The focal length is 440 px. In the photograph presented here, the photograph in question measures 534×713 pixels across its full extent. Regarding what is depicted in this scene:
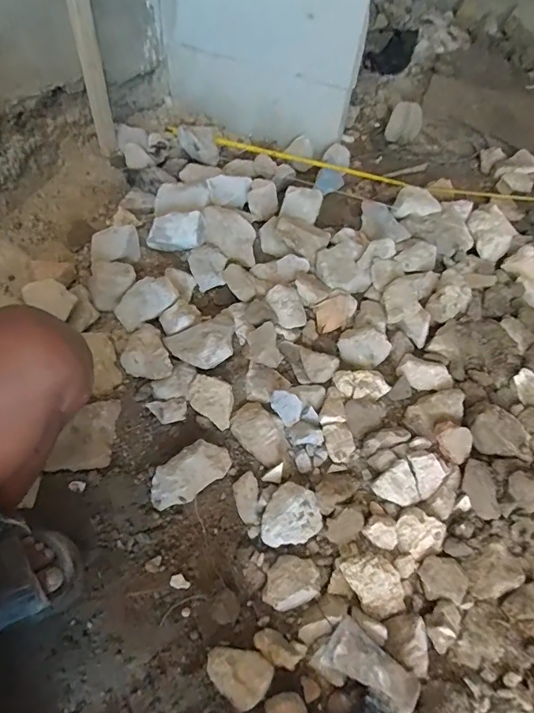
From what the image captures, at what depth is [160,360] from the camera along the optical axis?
0.71m

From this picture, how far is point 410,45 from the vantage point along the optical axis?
155.7 centimetres

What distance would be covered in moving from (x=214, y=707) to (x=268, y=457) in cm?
30.5

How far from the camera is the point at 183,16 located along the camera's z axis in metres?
1.12

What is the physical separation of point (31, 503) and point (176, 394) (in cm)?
25.1

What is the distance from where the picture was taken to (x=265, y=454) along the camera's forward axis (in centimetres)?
67.0

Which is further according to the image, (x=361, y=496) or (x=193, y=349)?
(x=193, y=349)

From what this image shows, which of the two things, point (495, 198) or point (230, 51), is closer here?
point (495, 198)

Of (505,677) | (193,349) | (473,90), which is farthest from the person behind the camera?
(473,90)

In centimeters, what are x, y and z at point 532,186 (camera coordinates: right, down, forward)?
(70.2, -44.7, 115.8)

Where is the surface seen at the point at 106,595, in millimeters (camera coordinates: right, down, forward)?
(-207, 307, 565)

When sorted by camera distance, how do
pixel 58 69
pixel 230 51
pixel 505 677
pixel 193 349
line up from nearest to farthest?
pixel 505 677, pixel 193 349, pixel 58 69, pixel 230 51

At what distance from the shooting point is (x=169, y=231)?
0.88 metres

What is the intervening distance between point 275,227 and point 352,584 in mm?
675

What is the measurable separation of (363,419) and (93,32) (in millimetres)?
1007

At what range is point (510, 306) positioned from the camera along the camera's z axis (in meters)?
0.86

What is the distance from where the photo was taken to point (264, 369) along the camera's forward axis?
734 mm

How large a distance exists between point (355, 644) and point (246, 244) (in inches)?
27.77

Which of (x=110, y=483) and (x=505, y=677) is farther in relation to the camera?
(x=110, y=483)

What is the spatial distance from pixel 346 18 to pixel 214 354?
2.726 ft

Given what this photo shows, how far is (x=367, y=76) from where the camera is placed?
5.153ft

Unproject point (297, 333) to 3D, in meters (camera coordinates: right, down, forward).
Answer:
(0.056, -0.042, 0.815)

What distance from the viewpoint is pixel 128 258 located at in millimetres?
894
